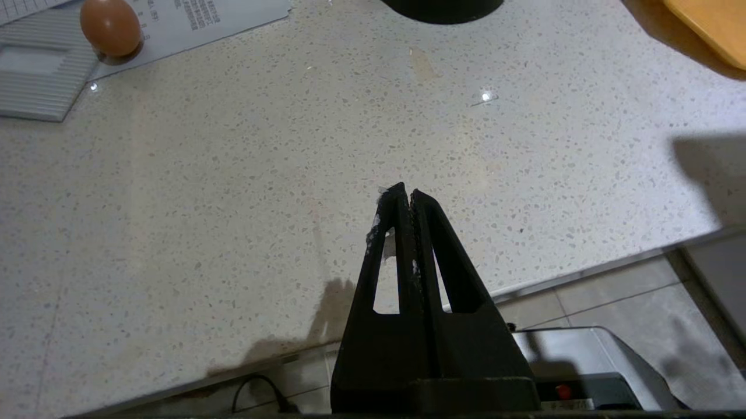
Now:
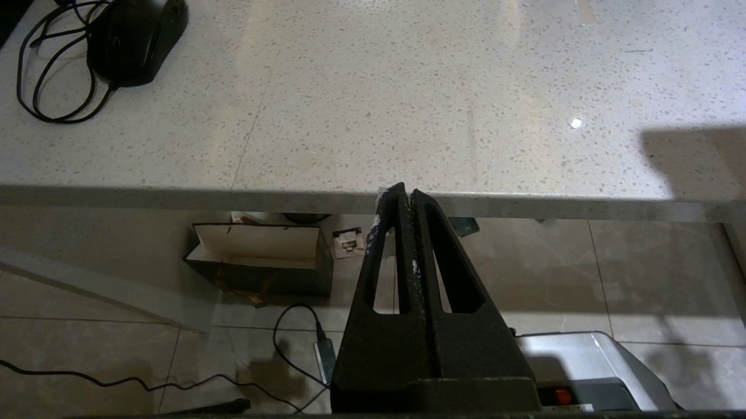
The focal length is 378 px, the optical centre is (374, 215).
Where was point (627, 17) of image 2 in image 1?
[466, 64]
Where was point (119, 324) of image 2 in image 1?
out of view
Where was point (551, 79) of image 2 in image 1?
[399, 160]
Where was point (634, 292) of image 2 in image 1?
hidden
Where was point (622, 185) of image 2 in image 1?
[498, 276]
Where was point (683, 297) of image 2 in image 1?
hidden
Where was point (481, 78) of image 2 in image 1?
[323, 177]
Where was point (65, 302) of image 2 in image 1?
out of view
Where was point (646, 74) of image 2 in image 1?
[497, 129]
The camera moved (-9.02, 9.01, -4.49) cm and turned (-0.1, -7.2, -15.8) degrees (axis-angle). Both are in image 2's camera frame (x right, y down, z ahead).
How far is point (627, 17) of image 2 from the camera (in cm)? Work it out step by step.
Match in image 1: (466, 64)
Lens distortion: small
With the camera's turn undone = (466, 64) rotated by (0.1, 7.2, 15.8) degrees = (558, 95)
Disparity in y = 95 - 17 = 78 px
Pixels from centre = 95 - 215 = -120 px
Depth = (focal length * move down - pixels from centre * move ahead) / disparity = (378 * 9.01 - (-120) * (-4.49)) / 78 = (3405.78 - 538.8) / 78 = 2866.98 / 78 = 36.8 cm
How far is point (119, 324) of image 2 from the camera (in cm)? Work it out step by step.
Match in image 1: out of view, so can't triangulate
Estimated depth ~ 112.3 cm
